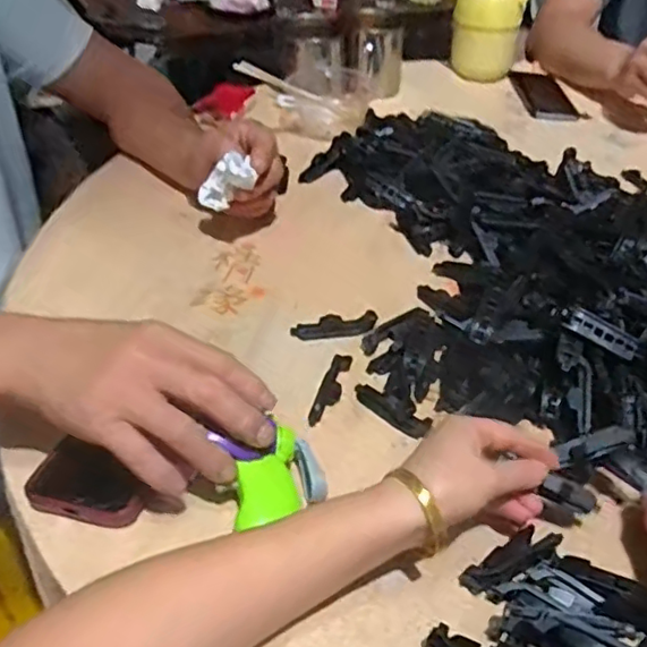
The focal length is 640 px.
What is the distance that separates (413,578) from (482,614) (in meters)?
0.049

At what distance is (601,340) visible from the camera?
1.567ft

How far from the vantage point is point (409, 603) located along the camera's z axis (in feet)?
1.227

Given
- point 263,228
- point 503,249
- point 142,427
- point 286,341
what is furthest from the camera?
point 263,228

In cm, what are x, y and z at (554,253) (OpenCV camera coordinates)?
(21.9, -6.1, 59.9)

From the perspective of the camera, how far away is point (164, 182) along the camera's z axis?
808 millimetres

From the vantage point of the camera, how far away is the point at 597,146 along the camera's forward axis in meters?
0.845

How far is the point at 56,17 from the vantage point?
0.869 meters

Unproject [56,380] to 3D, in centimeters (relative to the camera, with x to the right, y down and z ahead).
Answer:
(-15.4, 3.9, 40.1)

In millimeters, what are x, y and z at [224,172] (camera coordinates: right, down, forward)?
(-82, -126, 628)

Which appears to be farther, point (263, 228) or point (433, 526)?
point (263, 228)

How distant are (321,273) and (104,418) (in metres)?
0.300

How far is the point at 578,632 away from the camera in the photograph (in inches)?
12.14

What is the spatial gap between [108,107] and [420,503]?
26.90 inches

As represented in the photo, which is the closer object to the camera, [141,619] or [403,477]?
[141,619]

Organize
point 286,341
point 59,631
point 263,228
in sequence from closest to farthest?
point 59,631 < point 286,341 < point 263,228

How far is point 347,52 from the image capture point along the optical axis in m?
0.941

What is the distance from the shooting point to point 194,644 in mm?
311

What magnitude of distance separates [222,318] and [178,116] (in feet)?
1.176

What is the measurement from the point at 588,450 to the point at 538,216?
0.930 feet

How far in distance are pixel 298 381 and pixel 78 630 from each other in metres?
0.262

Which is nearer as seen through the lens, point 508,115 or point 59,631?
point 59,631

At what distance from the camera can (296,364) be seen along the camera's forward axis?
54.3 centimetres
